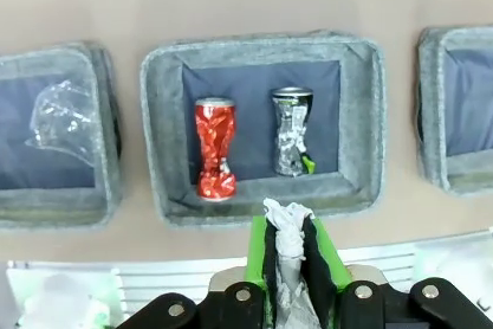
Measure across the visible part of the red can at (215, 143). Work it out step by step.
Physical span ≈ 12.7 cm
Opposite edges: (215, 98), (215, 200)
Span in the image = 200 − 98 = 102 px
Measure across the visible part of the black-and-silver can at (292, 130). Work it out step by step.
Physical span ≈ 11.3 cm
Opposite edges: (292, 86), (293, 175)
Span in the image = √((293 − 292)² + (175 − 86)²) = 89 px
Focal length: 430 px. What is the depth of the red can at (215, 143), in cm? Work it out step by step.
Depth = focal length × physical span / span in the image = 430 × 12.7 / 102 = 53.5 cm
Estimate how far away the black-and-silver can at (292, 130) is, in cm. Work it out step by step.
Depth = focal length × physical span / span in the image = 430 × 11.3 / 89 = 54.6 cm
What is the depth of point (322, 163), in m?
0.588
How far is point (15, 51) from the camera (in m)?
0.518
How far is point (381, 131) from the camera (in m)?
0.516
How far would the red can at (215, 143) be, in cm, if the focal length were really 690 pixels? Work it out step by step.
Depth = focal length × physical span / span in the image = 690 × 12.7 / 102 = 85.9 cm
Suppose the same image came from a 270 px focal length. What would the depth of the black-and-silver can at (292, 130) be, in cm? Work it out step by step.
Depth = focal length × physical span / span in the image = 270 × 11.3 / 89 = 34.3 cm
